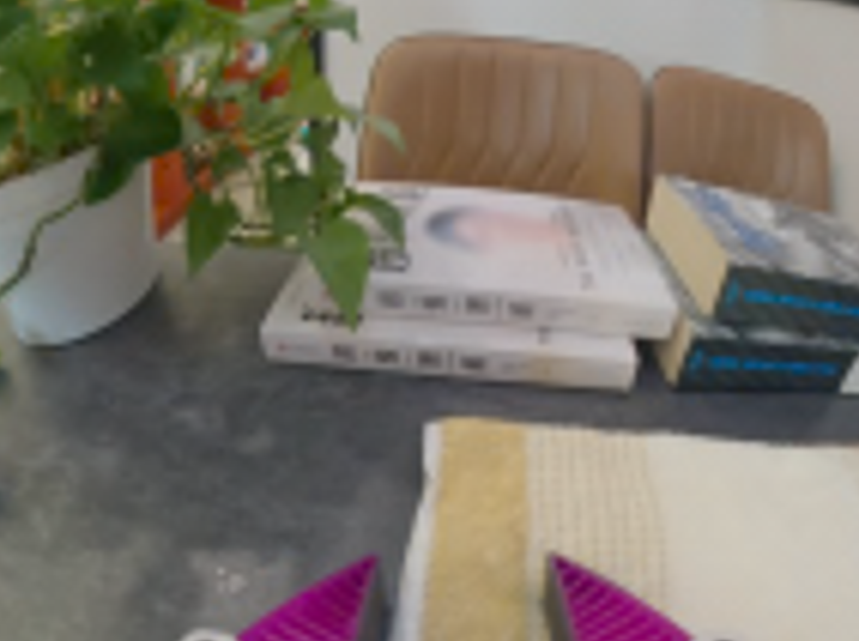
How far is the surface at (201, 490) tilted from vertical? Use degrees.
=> 90°
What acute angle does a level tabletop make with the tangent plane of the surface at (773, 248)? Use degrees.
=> 1°
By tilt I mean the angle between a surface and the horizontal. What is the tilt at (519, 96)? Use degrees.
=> 76°
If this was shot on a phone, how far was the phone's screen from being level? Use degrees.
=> 55°
